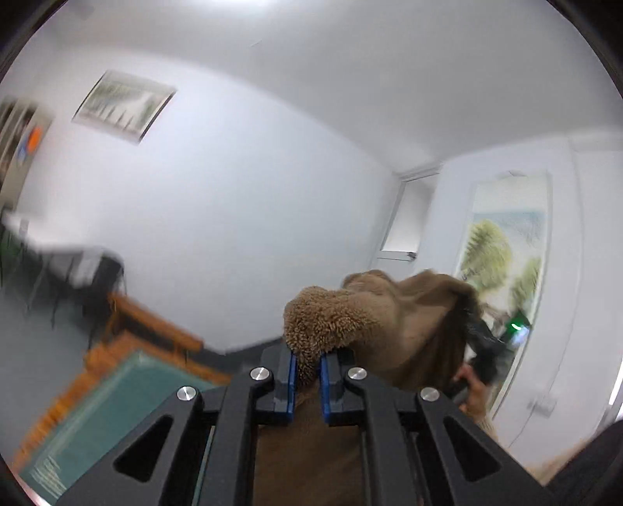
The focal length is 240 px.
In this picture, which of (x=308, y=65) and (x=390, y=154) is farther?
(x=390, y=154)

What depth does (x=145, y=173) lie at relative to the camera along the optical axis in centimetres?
166.7

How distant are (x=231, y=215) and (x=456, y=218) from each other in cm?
186.4

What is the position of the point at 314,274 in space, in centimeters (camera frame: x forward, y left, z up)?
(231.6, -6.0, -10.5)

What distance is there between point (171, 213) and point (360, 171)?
6.333ft

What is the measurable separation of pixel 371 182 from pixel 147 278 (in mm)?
2442

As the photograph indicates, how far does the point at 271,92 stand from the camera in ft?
6.279

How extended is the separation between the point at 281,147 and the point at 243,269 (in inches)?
46.96

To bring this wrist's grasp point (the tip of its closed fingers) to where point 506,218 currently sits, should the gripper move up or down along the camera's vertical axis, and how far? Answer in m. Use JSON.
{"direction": "up", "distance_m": 0.327}

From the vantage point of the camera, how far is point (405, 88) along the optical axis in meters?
1.353

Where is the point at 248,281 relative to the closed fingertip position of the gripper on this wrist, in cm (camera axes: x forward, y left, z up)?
(196.4, 52.7, -12.2)

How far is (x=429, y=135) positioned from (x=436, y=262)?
115.3cm

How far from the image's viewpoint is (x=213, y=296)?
1.988 metres

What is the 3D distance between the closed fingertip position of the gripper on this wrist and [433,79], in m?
1.903

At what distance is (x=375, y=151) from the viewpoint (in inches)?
90.44

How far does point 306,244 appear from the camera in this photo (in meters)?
2.263

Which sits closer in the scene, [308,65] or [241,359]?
[308,65]

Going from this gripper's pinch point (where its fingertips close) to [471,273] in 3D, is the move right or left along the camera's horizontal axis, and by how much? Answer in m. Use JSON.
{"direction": "right", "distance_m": 1.065}

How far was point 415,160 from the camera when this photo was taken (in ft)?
7.049

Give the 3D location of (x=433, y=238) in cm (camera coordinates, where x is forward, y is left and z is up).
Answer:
(171.2, -100.2, 20.4)

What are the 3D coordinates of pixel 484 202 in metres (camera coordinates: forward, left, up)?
(1.354, -1.281, 0.444)

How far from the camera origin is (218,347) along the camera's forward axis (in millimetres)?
2026

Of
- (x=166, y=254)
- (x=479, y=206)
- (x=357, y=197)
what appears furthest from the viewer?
(x=357, y=197)

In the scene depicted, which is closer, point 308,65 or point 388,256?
point 308,65

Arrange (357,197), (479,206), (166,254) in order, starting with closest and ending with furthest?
(479,206)
(166,254)
(357,197)

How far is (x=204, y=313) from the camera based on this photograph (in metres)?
1.962

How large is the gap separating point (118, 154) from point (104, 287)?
4.008 feet
